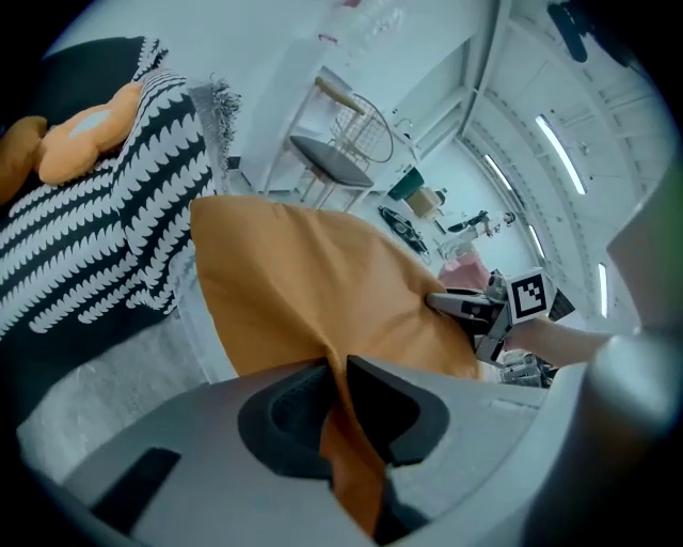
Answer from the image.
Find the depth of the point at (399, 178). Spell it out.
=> seven feet
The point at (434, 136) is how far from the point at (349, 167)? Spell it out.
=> fourteen feet
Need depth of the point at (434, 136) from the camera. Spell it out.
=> nine feet
